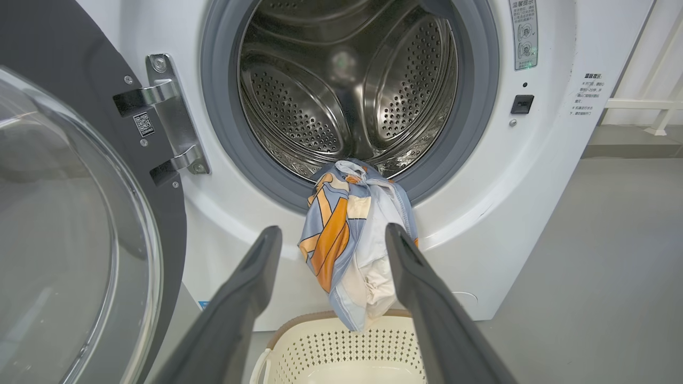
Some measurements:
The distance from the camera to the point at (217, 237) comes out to 371 millimetres.
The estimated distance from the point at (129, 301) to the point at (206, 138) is 181 millimetres.
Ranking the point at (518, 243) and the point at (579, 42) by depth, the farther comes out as the point at (518, 243).
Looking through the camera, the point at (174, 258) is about 289 millimetres away.
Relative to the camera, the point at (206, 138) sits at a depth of 306 millimetres.
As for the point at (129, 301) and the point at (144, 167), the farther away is the point at (144, 167).
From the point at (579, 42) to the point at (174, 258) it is 471 millimetres.
